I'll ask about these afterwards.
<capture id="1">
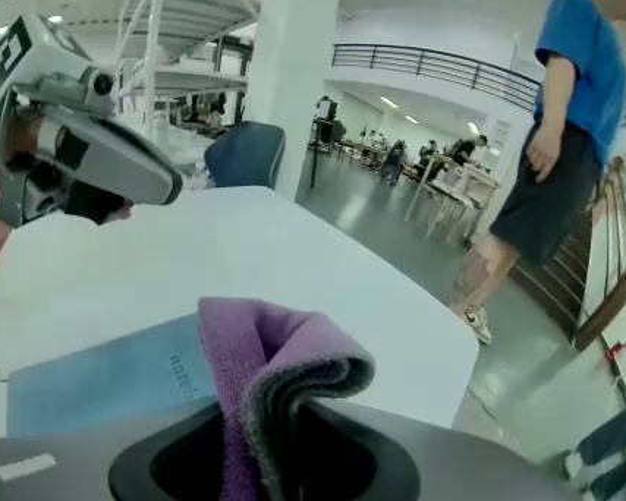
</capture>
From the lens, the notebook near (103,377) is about 11.5 cm away.
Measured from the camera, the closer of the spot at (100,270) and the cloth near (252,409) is the cloth near (252,409).
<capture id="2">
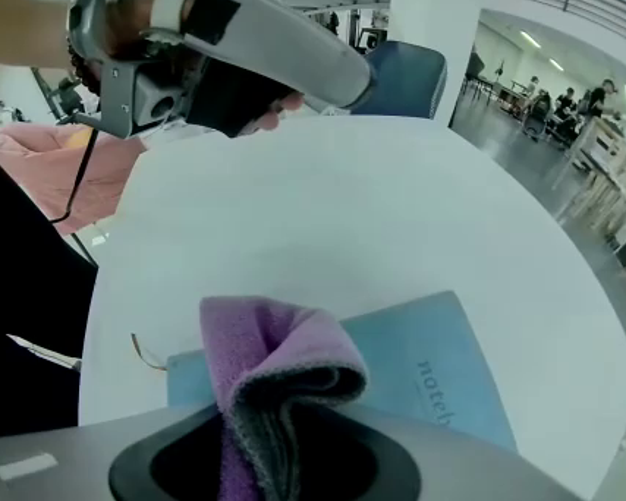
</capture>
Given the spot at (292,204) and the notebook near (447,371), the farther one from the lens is the spot at (292,204).
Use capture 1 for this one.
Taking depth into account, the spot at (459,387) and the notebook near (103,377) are 38.2 cm apart.
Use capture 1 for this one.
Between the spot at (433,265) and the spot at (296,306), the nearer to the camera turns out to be the spot at (296,306).
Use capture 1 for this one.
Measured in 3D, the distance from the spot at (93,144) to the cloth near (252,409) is 17.2 cm.
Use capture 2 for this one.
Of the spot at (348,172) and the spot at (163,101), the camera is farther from the spot at (348,172).
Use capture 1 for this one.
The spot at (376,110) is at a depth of 419.0 cm.
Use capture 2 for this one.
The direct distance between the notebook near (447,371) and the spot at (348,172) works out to 23.8 cm.
